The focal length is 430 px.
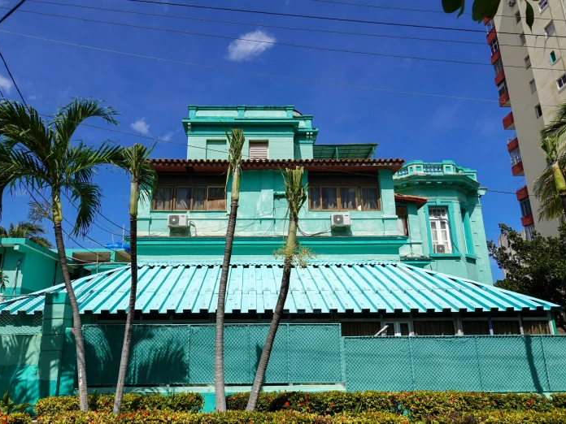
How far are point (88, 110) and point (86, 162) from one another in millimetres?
1246

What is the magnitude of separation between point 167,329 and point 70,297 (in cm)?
362

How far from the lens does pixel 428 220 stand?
2428 cm

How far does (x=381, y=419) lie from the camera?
27.7 ft

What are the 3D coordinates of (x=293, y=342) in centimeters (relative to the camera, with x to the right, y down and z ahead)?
(28, 371, 1223)

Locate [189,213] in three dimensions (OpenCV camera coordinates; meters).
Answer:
(-3.90, 0.05, 17.81)

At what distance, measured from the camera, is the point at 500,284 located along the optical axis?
2425 centimetres

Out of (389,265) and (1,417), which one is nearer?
(1,417)

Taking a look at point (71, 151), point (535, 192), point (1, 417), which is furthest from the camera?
point (535, 192)

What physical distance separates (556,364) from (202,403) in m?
9.95

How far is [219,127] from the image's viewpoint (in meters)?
21.8

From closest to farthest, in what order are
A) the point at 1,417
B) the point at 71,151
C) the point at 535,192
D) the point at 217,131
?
the point at 1,417
the point at 71,151
the point at 535,192
the point at 217,131

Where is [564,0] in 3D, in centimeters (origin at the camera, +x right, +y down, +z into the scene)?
(2221, -1672, 3456)

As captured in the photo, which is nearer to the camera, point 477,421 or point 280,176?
point 477,421

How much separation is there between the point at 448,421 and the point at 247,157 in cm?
1519

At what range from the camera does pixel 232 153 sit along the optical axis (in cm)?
993

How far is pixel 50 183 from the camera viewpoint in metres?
9.78

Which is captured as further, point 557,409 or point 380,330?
point 380,330

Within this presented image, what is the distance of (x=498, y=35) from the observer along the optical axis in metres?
42.7

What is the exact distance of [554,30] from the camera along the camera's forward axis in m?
35.2

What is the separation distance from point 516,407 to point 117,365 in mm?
10233

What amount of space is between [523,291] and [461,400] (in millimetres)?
14501

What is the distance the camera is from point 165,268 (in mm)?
16644
